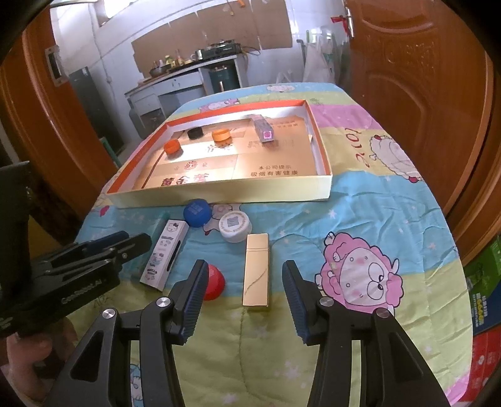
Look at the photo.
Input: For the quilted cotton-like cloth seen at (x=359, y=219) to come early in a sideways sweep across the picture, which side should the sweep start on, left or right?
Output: Right.
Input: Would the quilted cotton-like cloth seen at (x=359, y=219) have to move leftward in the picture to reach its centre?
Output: Yes.
